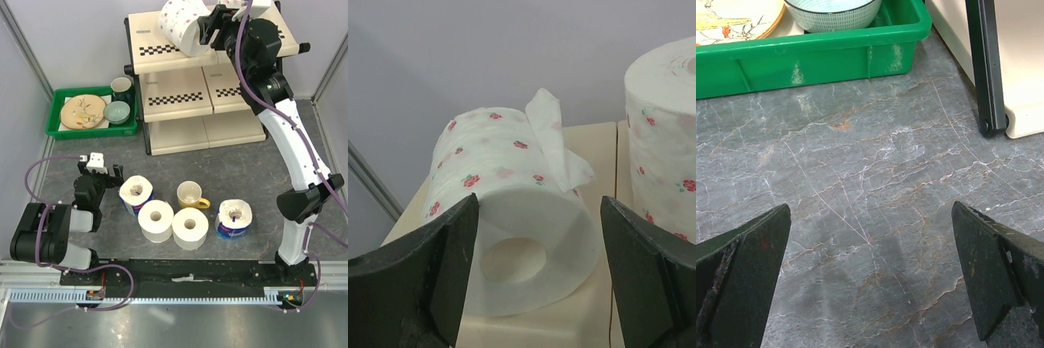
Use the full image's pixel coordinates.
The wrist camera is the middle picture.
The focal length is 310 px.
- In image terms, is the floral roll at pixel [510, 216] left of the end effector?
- yes
